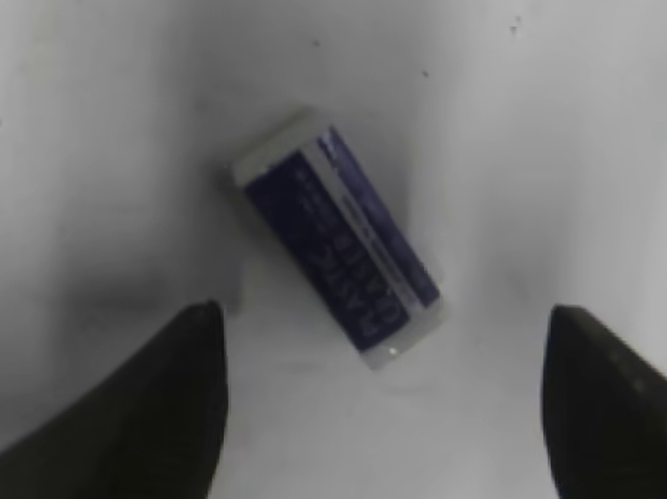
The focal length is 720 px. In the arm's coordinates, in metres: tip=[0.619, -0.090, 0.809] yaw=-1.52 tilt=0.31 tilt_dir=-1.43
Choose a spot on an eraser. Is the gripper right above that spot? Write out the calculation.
Eraser: at (340, 237)
Going straight down, the gripper lands at: (350, 313)
Error right in the image ≈ -0.002 m
Error up in the image ≈ 0.016 m
Image right, in the arm's axes = (cos(yaw), sin(yaw)) = (cos(-1.52), sin(-1.52)) = (0.051, -0.999)
Image up, in the arm's axes = (-sin(yaw), cos(yaw)) = (0.999, 0.051)
Move = error right * image right + error up * image up = -0.002 * (0.051, -0.999) + 0.016 * (0.999, 0.051) = (0.016, 0.003) m
Target = tip + move = (0.619, -0.090) + (0.016, 0.003) = (0.635, -0.087) m
Distance to move = sqrt(0.016^2 + 0.003^2) = 0.016 m
Lined up (within 0.02 m)? 0.016 < 0.02, so yes
